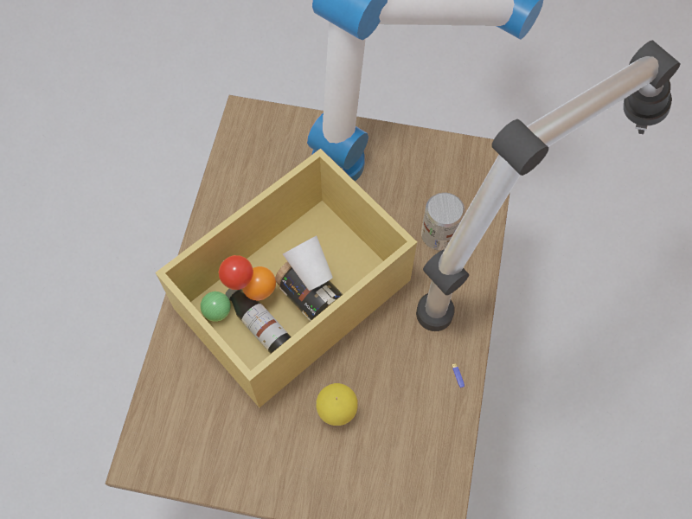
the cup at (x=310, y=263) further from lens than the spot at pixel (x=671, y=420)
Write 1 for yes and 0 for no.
0

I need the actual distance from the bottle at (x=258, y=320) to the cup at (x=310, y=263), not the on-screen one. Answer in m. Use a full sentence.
The distance of the bottle at (x=258, y=320) from the cup at (x=310, y=263) is about 0.16 m.

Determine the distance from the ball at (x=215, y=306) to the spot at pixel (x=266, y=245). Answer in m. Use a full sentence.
In the real scene, the ball at (x=215, y=306) and the spot at pixel (x=266, y=245) are separated by 0.18 m, point to point.

